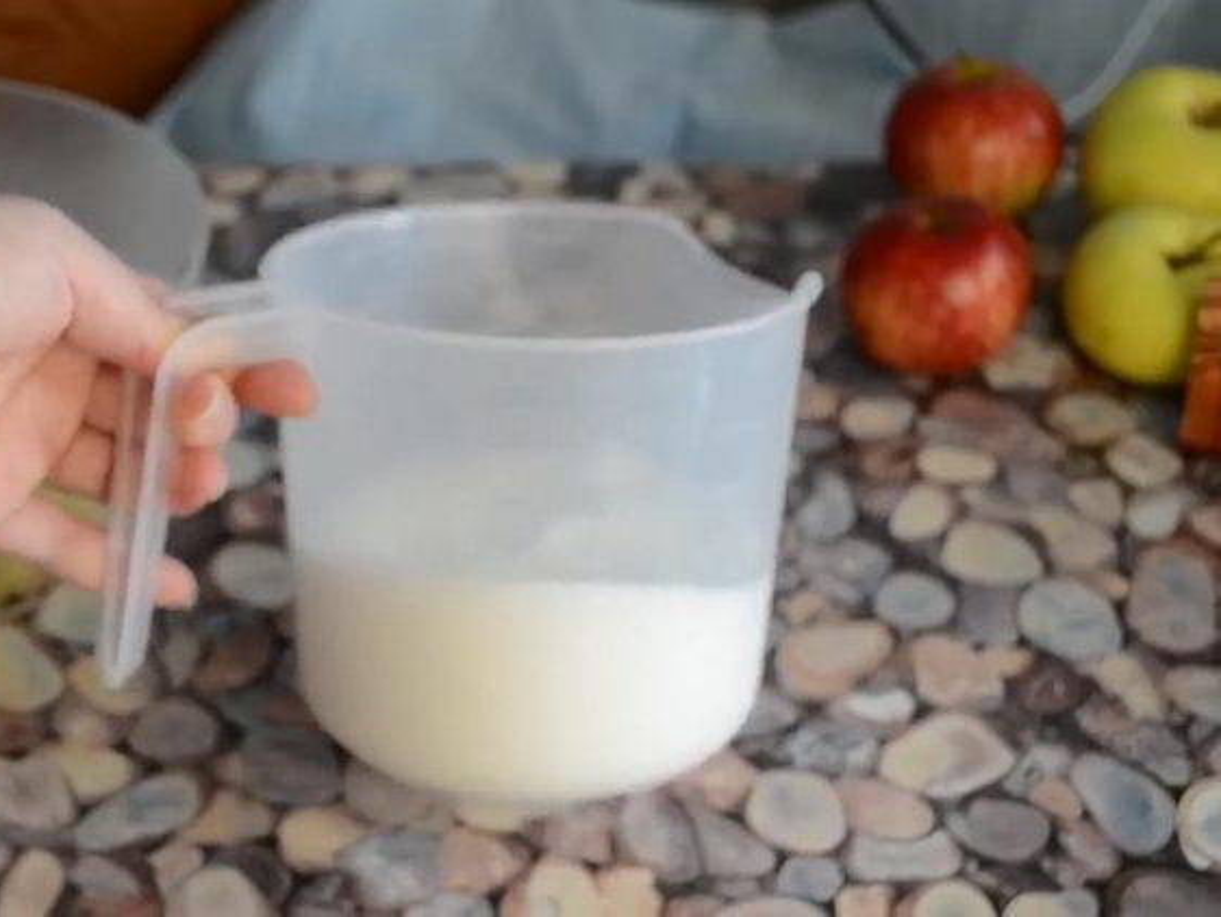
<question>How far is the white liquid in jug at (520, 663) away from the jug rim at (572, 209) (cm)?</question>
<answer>Just about 12.9 cm.</answer>
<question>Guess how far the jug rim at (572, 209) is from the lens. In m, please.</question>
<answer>Looks like 0.903 m.</answer>
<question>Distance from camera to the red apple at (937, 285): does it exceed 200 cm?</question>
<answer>No</answer>
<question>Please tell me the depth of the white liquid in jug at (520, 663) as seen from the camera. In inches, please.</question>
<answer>33.5 in.</answer>
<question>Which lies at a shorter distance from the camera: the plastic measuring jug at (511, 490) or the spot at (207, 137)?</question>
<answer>The plastic measuring jug at (511, 490) is closer.</answer>
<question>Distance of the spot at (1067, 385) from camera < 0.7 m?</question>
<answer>No</answer>
